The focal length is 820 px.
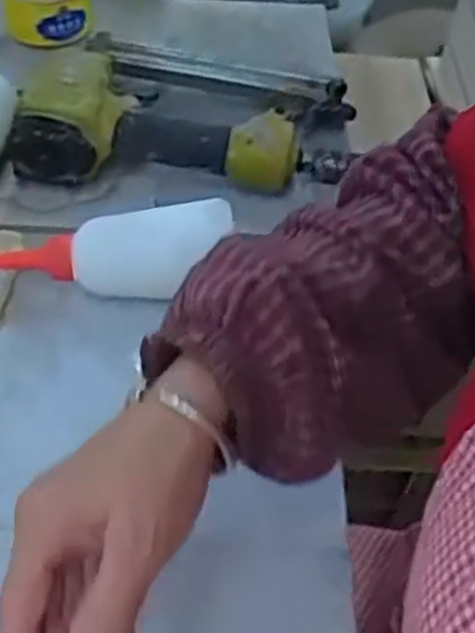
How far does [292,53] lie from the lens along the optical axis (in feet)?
2.412

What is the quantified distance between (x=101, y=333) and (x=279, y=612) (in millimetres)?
192

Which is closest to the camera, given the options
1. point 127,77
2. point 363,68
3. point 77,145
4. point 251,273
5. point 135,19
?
point 251,273

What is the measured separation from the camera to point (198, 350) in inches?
13.54

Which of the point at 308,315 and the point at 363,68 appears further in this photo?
the point at 363,68

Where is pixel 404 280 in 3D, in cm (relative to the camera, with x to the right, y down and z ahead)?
(7.6, -1.7, 38.0)

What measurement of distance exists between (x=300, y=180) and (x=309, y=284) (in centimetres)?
23.2

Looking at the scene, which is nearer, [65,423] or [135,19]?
[65,423]

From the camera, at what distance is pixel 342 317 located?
1.233 ft

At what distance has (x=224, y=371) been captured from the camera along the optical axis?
34.3 centimetres

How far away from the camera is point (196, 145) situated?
0.570 m

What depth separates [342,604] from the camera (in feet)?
1.374

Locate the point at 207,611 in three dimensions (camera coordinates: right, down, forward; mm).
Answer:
(-15, 141, 414)

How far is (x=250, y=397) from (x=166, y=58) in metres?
0.377

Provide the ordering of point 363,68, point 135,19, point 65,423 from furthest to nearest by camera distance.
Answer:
point 363,68 > point 135,19 > point 65,423

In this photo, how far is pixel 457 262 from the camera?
381 millimetres

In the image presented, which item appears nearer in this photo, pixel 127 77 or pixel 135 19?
pixel 127 77

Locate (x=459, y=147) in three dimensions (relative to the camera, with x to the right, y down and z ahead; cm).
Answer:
(10.4, -8.0, 38.3)

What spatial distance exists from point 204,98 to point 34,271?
0.687 feet

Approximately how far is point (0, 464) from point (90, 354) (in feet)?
0.274

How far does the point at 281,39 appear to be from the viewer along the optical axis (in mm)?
736

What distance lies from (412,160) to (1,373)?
0.270 meters

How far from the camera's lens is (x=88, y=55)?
1.968 feet
